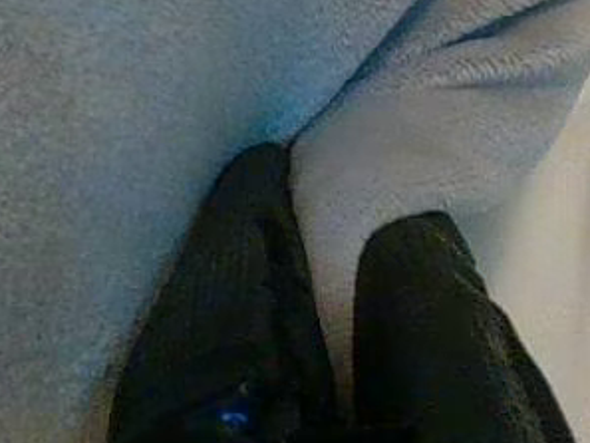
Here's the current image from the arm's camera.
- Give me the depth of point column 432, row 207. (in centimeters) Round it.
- 8 centimeters.
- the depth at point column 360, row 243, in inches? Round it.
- 3 inches.
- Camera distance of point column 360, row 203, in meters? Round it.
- 0.08 meters.
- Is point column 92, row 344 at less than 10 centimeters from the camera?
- Yes.
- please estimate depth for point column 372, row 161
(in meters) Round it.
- 0.08 meters.
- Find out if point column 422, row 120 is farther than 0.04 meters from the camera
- Yes.
